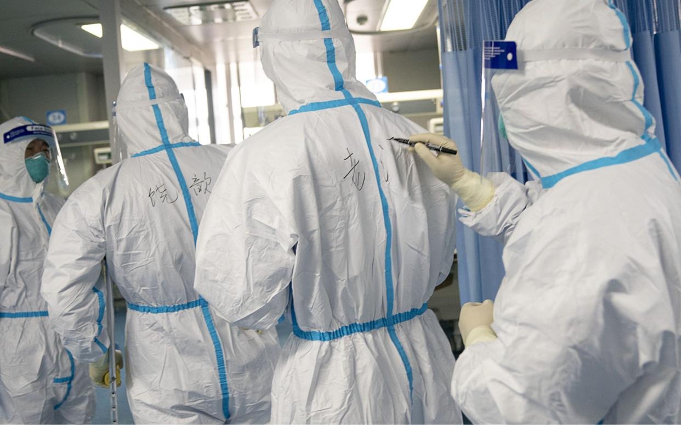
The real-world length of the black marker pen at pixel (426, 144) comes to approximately 13 cm.
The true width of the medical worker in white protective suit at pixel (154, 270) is 46 cm.
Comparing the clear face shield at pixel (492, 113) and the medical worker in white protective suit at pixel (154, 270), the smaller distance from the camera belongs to the clear face shield.
